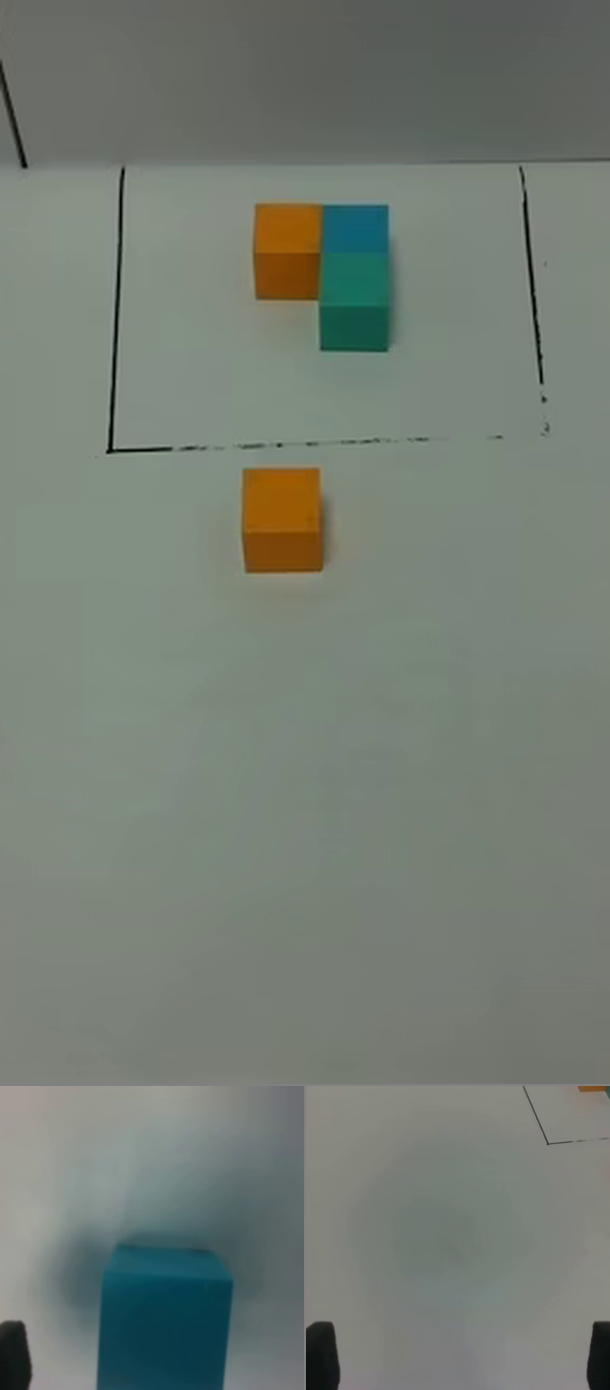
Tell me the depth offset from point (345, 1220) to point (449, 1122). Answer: It's 4.2 inches deeper.
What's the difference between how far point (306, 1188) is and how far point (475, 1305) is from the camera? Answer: My estimate is 3.4 inches.
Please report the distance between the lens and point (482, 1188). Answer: Maybe 18.8 inches.
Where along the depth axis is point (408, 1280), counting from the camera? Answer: The depth is 15.7 inches.
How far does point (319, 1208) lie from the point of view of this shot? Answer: Looks like 17.9 inches.
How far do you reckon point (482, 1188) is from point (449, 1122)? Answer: It comes to 5.2 inches.
